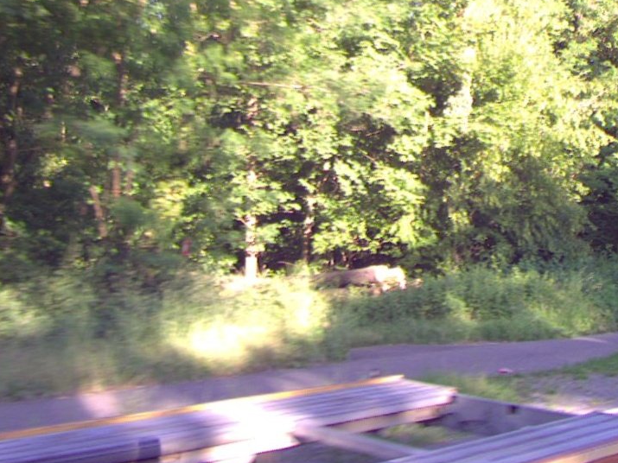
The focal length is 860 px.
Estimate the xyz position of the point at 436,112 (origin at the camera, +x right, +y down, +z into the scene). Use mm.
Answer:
(3353, -2999, 22585)

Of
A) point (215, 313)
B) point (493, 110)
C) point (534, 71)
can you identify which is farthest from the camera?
point (534, 71)

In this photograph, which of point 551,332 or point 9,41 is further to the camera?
point 551,332

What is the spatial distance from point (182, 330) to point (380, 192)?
11098 mm

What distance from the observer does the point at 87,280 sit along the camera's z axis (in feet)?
42.0

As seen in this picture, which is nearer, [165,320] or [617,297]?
[165,320]

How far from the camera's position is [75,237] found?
1640 centimetres

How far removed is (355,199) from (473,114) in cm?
375

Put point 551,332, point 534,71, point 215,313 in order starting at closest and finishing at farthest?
point 215,313, point 551,332, point 534,71

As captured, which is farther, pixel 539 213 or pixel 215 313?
pixel 539 213

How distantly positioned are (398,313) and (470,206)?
19.4ft

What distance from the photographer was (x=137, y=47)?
426 inches

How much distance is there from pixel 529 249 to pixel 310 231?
6584 mm

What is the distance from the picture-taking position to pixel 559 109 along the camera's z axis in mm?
22145

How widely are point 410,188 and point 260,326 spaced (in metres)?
9.27

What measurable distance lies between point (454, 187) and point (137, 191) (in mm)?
9759

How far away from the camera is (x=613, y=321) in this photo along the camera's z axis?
15427mm

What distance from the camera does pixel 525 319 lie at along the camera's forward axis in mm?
14255

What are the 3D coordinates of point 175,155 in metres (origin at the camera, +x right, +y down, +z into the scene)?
(-2.00, -1.10, 12.77)

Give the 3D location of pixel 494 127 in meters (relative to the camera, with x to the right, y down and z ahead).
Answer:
(4.12, -2.22, 19.07)

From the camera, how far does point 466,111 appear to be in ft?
66.6

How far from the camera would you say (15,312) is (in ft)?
36.4

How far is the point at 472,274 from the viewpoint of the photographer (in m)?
18.7
